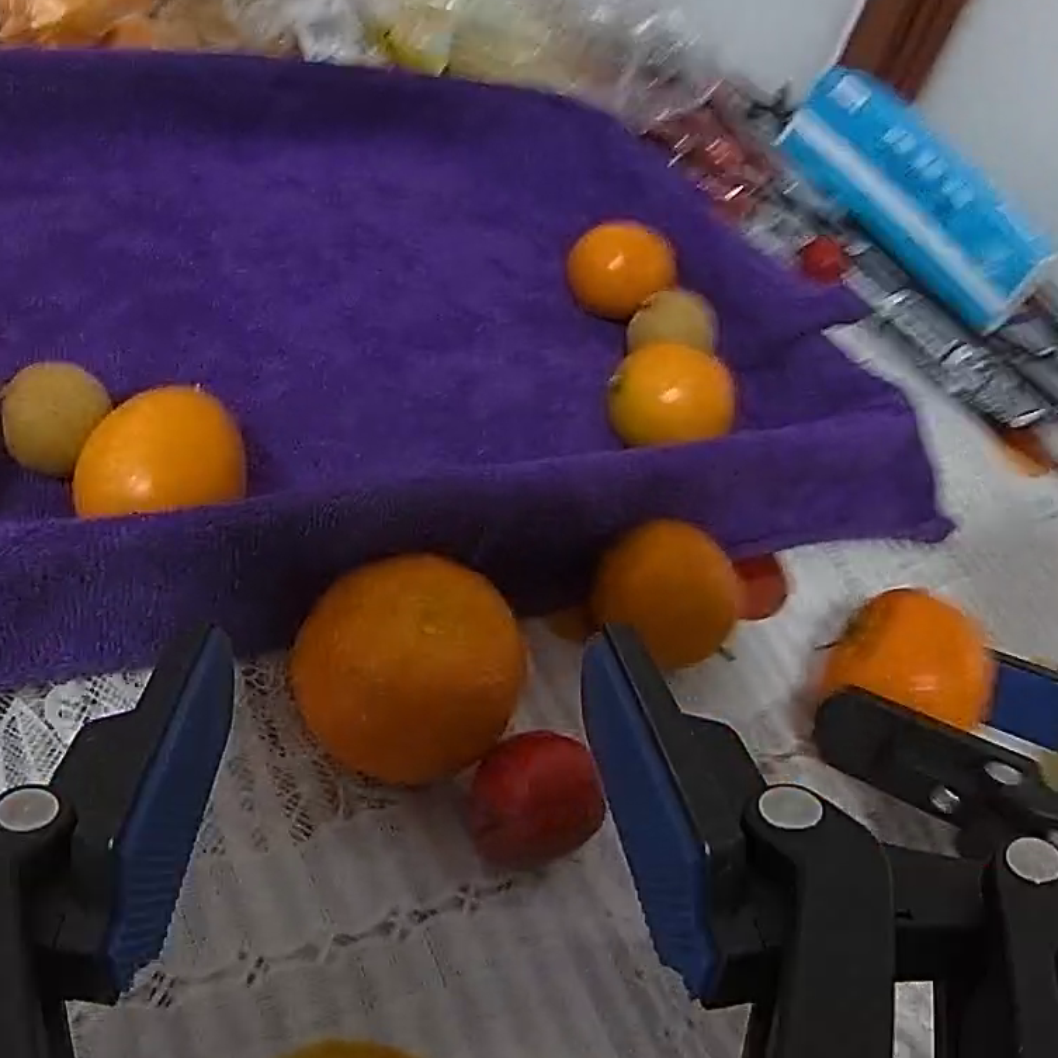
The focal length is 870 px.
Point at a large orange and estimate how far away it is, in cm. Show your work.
Location: (409, 655)
Endpoints: (327, 751), (491, 586)
Apparent size = √((491 − 327)² + (751 − 586)²) = 233 px
Real size ≈ 4.0 cm
Distance from the camera = focal length × real size ÷ apparent size = 870 × 4.0 ÷ 233 = 14.9 cm
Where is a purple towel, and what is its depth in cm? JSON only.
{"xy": [339, 250], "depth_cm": 26.5}
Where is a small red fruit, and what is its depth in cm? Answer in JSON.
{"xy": [534, 795], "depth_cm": 13.3}
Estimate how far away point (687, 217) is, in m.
0.29
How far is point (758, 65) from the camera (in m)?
0.59
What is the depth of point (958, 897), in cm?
6.0
